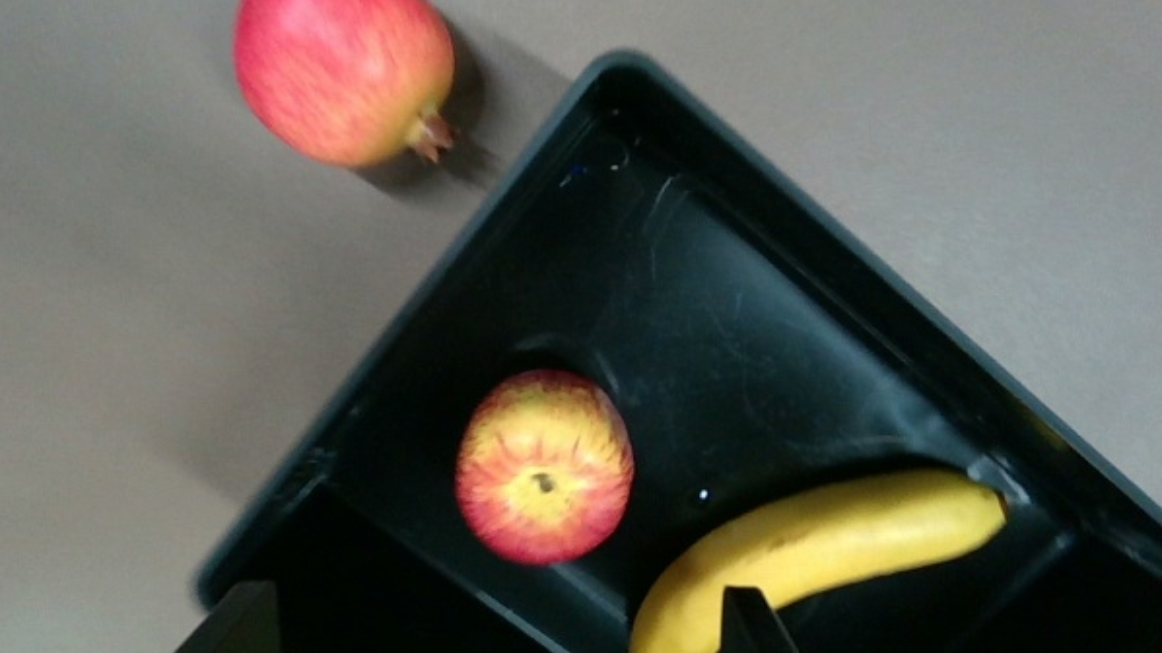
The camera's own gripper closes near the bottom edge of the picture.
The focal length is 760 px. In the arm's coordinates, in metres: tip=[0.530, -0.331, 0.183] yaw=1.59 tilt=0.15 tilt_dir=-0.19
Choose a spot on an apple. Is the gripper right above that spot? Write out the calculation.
Apple: pixel (546, 461)
Spot straight below the gripper: (528, 433)
Offset right in the picture ~ 0.007 m
Offset up in the picture ~ -0.010 m
Picture right, in the arm's axes = (cos(yaw), sin(yaw)) = (cos(1.59), sin(1.59)) = (-0.019, 1.000)
Picture up, in the arm's axes = (-sin(yaw), cos(yaw)) = (-1.000, -0.019)
Move = offset right * picture right + offset up * picture up = 0.007 * (-0.019, 1.000) + (-0.010) * (-1.000, -0.019) = (0.010, 0.007) m
New position = tip + move = (0.530, -0.331) + (0.010, 0.007) = (0.540, -0.324) m
Distance to move = sqrt(0.010**2 + 0.007**2) = 0.012 m
Lined up (within 0.02 m)? 0.012 < 0.02, so yes
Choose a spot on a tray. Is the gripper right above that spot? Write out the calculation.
Tray: pixel (642, 257)
Spot straight below the gripper: (528, 433)
Offset right in the picture ~ 0.047 m
Offset up in the picture ~ 0.058 m
Picture right, in the arm's axes = (cos(yaw), sin(yaw)) = (cos(1.59), sin(1.59)) = (-0.019, 1.000)
Picture up, in the arm's axes = (-sin(yaw), cos(yaw)) = (-1.000, -0.019)
Move = offset right * picture right + offset up * picture up = 0.047 * (-0.019, 1.000) + 0.058 * (-1.000, -0.019) = (-0.059, 0.046) m
New position = tip + move = (0.530, -0.331) + (-0.059, 0.046) = (0.471, -0.285) m
Distance to move = sqrt((-0.059)**2 + 0.046**2) = 0.075 m
Lined up (within 0.02 m)? 0.075 >= 0.02, so no
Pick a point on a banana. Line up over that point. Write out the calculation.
Banana: pixel (832, 537)
Spot straight below the gripper: (528, 433)
Offset right in the picture ~ 0.126 m
Offset up in the picture ~ -0.057 m
Picture right, in the arm's axes = (cos(yaw), sin(yaw)) = (cos(1.59), sin(1.59)) = (-0.019, 1.000)
Picture up, in the arm's axes = (-sin(yaw), cos(yaw)) = (-1.000, -0.019)
Move = offset right * picture right + offset up * picture up = 0.126 * (-0.019, 1.000) + (-0.057) * (-1.000, -0.019) = (0.055, 0.127) m
New position = tip + move = (0.530, -0.331) + (0.055, 0.127) = (0.585, -0.204) m
Distance to move = sqrt(0.055**2 + 0.127**2) = 0.138 m
Lined up before the move (within 0.02 m)? 0.138 >= 0.02, so no
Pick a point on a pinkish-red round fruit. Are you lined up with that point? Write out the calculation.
Pinkish-red round fruit: pixel (342, 53)
Spot straight below the gripper: (528, 433)
Offset right in the picture ~ -0.057 m
Offset up in the picture ~ 0.135 m
Picture right, in the arm's axes = (cos(yaw), sin(yaw)) = (cos(1.59), sin(1.59)) = (-0.019, 1.000)
Picture up, in the arm's axes = (-sin(yaw), cos(yaw)) = (-1.000, -0.019)
Move = offset right * picture right + offset up * picture up = -0.057 * (-0.019, 1.000) + 0.135 * (-1.000, -0.019) = (-0.134, -0.060) m
New position = tip + move = (0.530, -0.331) + (-0.134, -0.060) = (0.396, -0.391) m
Distance to move = sqrt((-0.134)**2 + (-0.060)**2) = 0.147 m
Lined up (within 0.02 m)? 0.147 >= 0.02, so no
